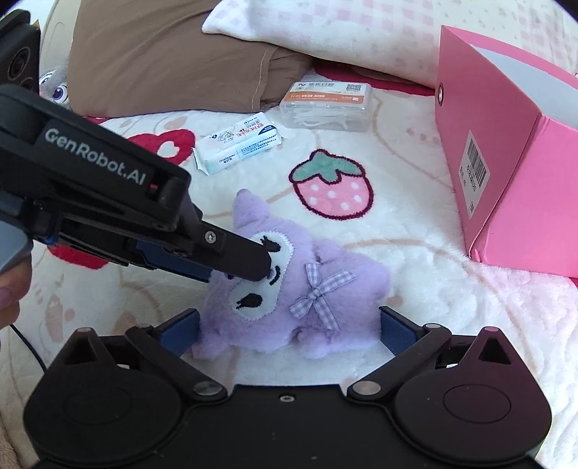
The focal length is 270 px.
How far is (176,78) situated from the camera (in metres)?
0.305

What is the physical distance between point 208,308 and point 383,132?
0.223m

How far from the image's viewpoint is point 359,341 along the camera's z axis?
0.127 metres

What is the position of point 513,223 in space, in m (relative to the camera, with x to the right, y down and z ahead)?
(0.124, -0.014, 0.108)

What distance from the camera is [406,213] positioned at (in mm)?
177

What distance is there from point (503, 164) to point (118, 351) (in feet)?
0.592

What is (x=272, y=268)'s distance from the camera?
0.137 metres

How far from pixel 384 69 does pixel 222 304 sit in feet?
1.075

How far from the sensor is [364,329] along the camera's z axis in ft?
0.415

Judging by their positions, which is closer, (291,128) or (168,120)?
(291,128)

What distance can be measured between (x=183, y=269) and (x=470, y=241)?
17.7cm

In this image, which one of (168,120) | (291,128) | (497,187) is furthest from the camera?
(168,120)

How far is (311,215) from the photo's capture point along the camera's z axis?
0.190 meters

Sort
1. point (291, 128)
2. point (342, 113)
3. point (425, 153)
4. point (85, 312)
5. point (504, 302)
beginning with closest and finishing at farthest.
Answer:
point (504, 302)
point (85, 312)
point (425, 153)
point (342, 113)
point (291, 128)

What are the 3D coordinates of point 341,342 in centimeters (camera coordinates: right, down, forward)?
(2.7, 4.7, 12.7)

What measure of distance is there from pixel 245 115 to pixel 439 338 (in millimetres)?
311

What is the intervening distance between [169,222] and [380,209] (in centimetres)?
15.3

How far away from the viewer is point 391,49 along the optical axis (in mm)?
237

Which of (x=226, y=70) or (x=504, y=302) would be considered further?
(x=226, y=70)

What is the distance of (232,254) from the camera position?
0.110 meters

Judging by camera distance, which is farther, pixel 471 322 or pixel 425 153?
pixel 425 153

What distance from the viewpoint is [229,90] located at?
292 millimetres

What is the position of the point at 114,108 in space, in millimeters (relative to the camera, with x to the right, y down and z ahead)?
(-334, -275, 386)
